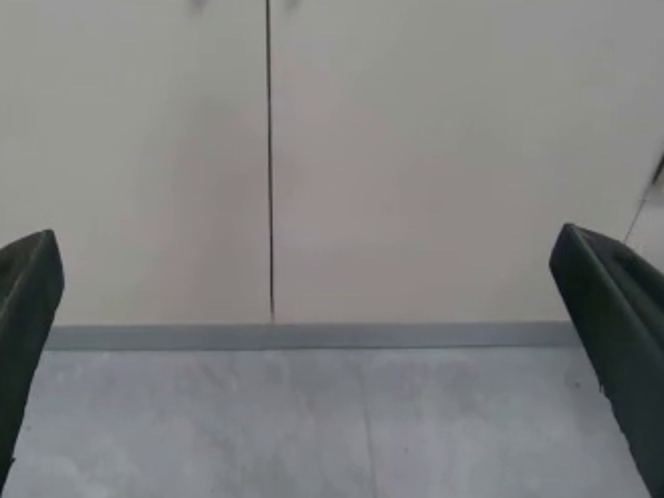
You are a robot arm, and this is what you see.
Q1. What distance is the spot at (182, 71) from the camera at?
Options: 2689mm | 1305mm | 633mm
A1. 633mm

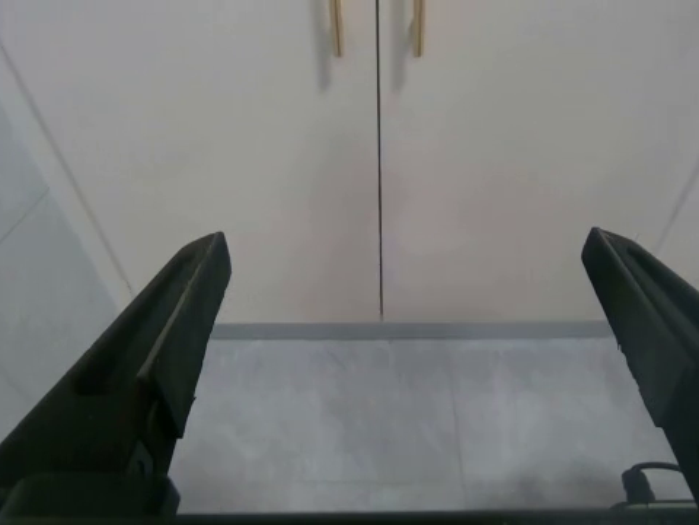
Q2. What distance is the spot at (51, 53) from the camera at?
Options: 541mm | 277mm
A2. 541mm

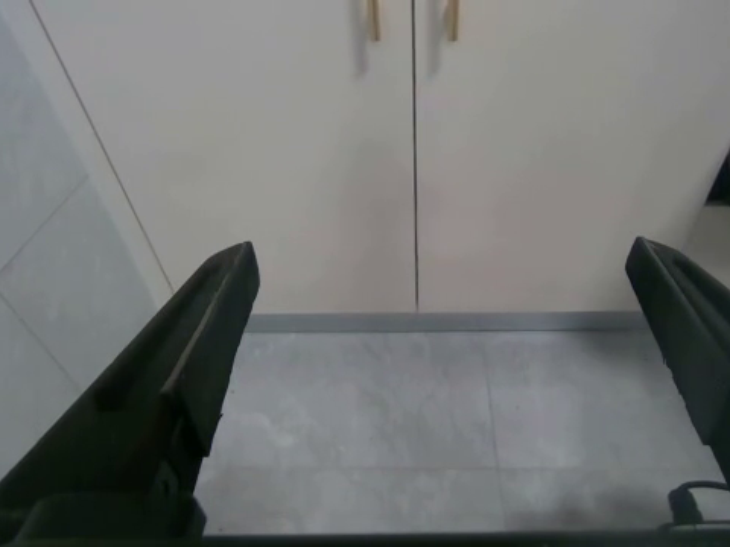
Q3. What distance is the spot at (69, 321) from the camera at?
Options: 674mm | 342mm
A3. 674mm

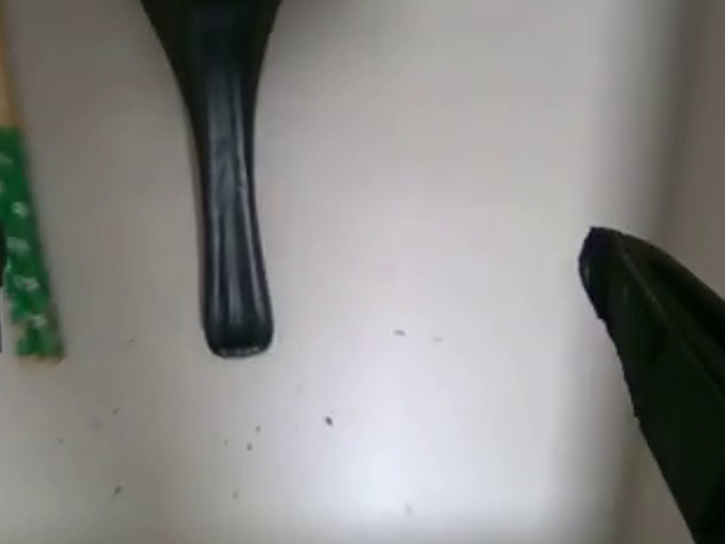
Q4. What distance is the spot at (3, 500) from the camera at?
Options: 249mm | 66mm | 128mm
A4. 249mm

